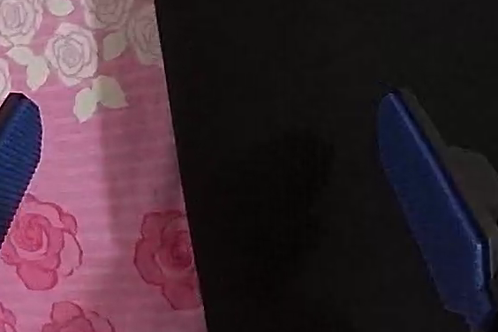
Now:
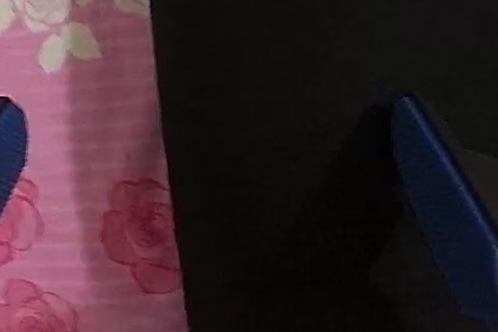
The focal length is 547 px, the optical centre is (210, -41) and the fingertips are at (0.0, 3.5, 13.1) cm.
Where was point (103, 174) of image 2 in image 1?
[134, 207]
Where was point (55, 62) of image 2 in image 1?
[87, 111]
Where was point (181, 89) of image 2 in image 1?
[188, 120]
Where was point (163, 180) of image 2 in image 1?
[183, 208]
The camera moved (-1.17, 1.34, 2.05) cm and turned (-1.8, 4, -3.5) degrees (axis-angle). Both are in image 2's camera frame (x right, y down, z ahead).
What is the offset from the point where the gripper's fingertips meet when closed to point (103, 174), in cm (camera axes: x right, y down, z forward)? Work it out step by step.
In image 1: (134, 207)
Lens distortion: large, but it has little effect on this depth
Without the rotation = (134, 207) rotated by (1.8, -4, 3.5) degrees = (81, 183)
Disparity in x = 81 - 103 = -22 px
Pixels from centre = 81 - 210 = -129 px
Depth = (focal length × move right - pixels from centre × move ahead) / disparity = (547 × (-1.17) - (-129) × 2.05) / (-22) = (-639.99 - (-264.45)) / (-22) = -375.54 / (-22) = 17.1 cm
Right of the camera ≈ -3.6 cm
Down from the camera ≈ 7.2 cm
From the fingertips = (right, down, depth) - fingertips = (-3.6, 7.2, 17.1) - (0.0, 3.5, 13.1) = (-3.6, 3.7, 4.0) cm
If I closed now, would that point be between the fingertips? no
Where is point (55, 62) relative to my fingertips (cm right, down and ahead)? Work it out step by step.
In image 1: (87, 111)
Lens distortion: too large to triangulate
Depth by eye ≈ 17.2 cm
Right of the camera ≈ -5.1 cm
Down from the camera ≈ 3.4 cm
From the fingertips = (right, down, depth) - fingertips = (-5.1, 3.4, 17.2) - (0.0, 3.5, 13.1) = (-5.1, -0.1, 4.1) cm
If I closed now, would that point be between the fingertips? no
